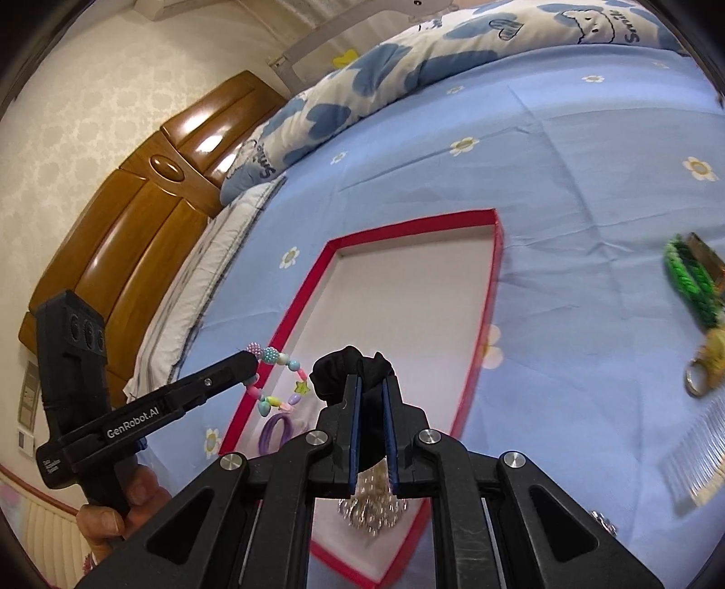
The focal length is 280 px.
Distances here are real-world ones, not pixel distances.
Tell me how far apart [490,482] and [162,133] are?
1433 mm

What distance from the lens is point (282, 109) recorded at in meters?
0.786

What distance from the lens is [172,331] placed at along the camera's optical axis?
1.697 ft

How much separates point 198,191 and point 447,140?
40.12 inches

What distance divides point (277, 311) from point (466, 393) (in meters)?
0.287

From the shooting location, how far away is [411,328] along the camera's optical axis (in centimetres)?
22.4

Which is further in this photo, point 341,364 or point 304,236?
point 304,236

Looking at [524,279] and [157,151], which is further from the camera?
[157,151]

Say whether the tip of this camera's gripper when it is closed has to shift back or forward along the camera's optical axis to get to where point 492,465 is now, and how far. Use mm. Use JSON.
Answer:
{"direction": "back", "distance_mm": 61}

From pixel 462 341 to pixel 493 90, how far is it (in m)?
0.518

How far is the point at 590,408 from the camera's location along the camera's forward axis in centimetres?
11.4

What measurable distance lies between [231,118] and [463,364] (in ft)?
5.005

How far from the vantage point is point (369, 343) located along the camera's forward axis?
0.242 meters

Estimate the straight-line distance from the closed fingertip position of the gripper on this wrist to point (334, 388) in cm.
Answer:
1.9

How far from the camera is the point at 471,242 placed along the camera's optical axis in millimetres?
236

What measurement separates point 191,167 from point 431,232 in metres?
1.155

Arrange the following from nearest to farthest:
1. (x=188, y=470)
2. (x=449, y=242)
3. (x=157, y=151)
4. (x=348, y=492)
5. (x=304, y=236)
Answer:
(x=348, y=492) → (x=449, y=242) → (x=188, y=470) → (x=304, y=236) → (x=157, y=151)

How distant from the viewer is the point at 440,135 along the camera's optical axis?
1.241ft

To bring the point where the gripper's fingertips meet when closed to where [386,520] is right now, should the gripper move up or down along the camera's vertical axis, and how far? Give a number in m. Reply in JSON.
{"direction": "down", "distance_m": 0.095}

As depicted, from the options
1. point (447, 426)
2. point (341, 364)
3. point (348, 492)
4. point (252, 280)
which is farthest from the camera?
point (252, 280)

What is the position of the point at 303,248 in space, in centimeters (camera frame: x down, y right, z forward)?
(-9.8, -10.1, 42.1)

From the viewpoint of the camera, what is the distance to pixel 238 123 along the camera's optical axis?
1064mm

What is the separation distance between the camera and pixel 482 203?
0.825 feet

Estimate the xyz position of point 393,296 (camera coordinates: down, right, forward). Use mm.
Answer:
(-13, 23, 258)

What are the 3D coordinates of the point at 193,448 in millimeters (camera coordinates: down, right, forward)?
(199, -253, 310)

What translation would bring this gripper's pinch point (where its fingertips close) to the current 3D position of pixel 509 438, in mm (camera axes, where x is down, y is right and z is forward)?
(38, 81, 6)

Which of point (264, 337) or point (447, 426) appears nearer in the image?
point (447, 426)
